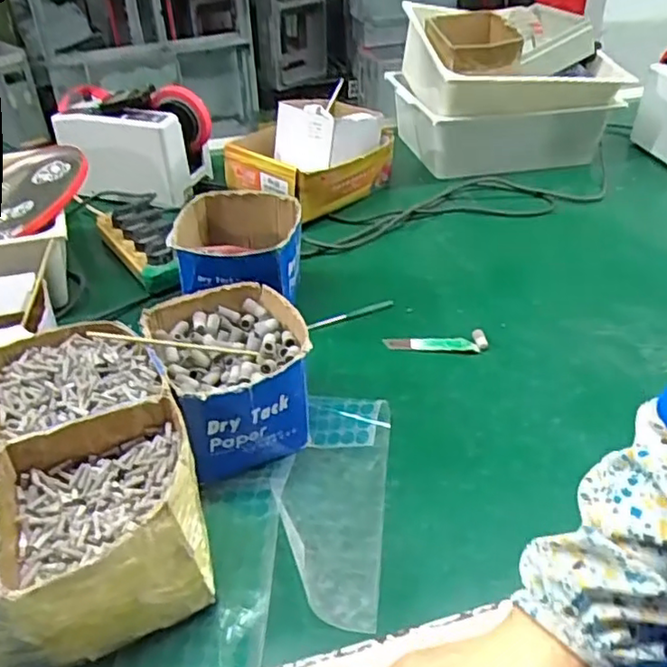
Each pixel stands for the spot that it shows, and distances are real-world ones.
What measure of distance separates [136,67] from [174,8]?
0.366 metres

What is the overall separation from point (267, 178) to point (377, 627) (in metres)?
0.637

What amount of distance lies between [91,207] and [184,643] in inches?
28.13

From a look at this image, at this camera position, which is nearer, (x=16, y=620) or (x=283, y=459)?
(x=16, y=620)

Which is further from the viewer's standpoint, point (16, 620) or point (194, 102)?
point (194, 102)

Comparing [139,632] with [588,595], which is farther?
[139,632]

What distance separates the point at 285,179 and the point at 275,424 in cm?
44.7

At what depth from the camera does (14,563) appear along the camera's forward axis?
438 mm

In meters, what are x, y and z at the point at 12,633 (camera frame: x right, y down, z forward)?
(-0.203, 0.189, 0.411)

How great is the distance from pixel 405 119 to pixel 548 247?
414 mm

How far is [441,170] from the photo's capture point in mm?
1094

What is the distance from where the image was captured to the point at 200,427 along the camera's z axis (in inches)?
21.99

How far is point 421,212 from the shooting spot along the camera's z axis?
98.7 centimetres

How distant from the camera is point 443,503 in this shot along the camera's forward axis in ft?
1.938

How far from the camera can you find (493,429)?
66.0 centimetres

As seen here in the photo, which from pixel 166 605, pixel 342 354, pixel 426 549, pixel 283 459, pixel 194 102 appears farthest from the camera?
pixel 194 102

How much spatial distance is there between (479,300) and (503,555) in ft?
1.167

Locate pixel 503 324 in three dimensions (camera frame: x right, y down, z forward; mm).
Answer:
(205, -11, 783)

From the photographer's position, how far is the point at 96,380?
21.94 inches

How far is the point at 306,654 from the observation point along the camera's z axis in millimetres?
481

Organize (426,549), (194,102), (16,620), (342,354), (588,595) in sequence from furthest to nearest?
(194,102)
(342,354)
(426,549)
(16,620)
(588,595)

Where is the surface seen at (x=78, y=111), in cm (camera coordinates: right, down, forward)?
(-38.2, -33.2, 97.3)

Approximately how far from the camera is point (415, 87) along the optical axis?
115.5cm
